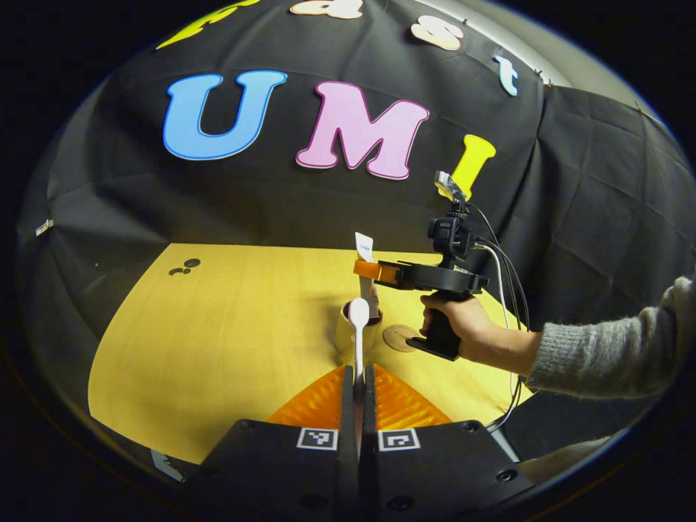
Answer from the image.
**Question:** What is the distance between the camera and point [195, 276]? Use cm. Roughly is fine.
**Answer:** About 54 centimeters from the camera.

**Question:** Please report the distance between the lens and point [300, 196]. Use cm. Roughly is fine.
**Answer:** The camera is 66 centimeters from point [300, 196].

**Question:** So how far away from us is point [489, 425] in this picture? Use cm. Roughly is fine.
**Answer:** I'd estimate 26 centimeters.

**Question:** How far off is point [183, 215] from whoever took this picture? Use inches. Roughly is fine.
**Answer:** I'd estimate 24 inches.

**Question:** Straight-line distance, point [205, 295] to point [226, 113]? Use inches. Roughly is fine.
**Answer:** It's about 21 inches.

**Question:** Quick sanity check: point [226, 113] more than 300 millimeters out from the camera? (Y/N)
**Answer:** Y

